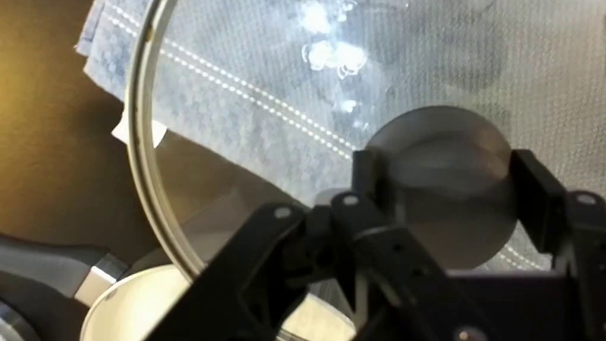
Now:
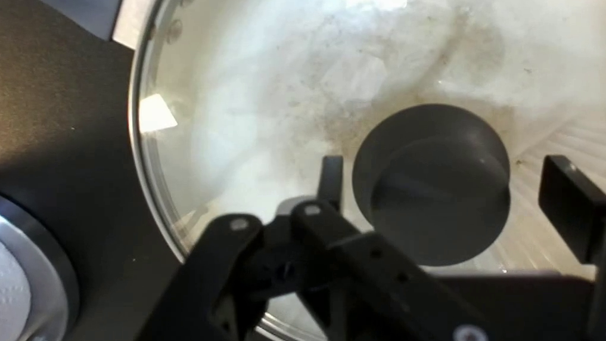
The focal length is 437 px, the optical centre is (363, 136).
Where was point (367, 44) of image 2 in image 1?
hidden
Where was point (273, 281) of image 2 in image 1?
on the gripper
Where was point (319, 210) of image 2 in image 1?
on the gripper
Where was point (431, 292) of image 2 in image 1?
on the gripper
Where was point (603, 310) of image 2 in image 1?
on the gripper
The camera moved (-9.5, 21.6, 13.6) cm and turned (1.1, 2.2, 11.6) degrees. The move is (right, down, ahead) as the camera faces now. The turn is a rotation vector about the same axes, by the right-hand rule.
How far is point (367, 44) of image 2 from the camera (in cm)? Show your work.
Same point in image 1: hidden, so can't triangulate
Estimated depth ≈ 20.5 cm
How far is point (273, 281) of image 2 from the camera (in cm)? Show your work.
Same point in image 1: it moves with the camera, so can't triangulate
Estimated depth ≈ 11.4 cm
